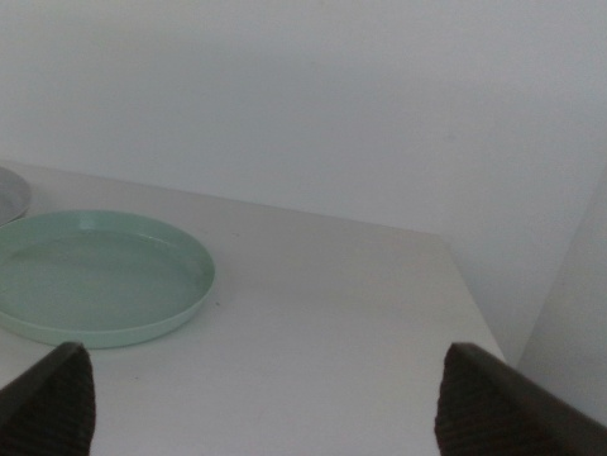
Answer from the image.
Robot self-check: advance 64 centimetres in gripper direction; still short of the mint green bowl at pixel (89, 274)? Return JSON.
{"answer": false}
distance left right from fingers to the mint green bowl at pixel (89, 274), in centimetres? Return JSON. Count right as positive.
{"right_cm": -12.7}
